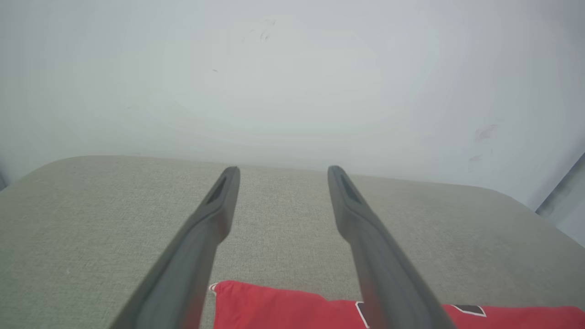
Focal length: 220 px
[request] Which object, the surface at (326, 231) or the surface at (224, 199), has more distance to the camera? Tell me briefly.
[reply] The more distant is the surface at (326, 231).
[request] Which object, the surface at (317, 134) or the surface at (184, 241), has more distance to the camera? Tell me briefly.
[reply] The more distant is the surface at (317, 134).
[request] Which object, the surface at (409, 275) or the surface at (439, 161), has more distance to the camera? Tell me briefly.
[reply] The more distant is the surface at (439, 161).
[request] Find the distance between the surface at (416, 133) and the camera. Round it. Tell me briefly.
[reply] The camera is 68 cm from the surface at (416, 133).
